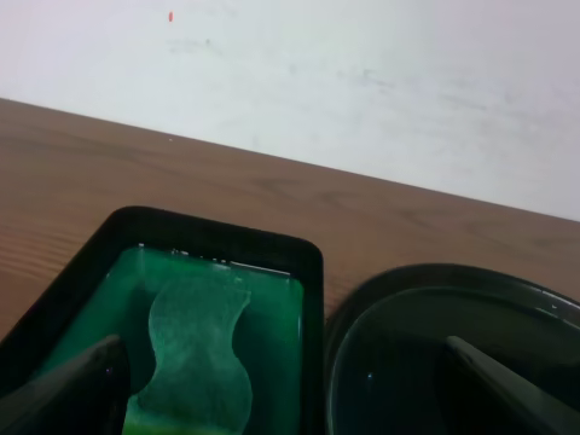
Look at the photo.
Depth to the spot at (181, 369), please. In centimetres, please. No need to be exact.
24
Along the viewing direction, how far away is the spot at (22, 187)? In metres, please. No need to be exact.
0.41
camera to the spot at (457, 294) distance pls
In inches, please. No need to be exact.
16
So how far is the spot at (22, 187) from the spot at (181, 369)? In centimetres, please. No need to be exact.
30
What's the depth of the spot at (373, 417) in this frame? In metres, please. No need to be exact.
0.27
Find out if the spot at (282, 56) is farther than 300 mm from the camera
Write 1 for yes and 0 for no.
1
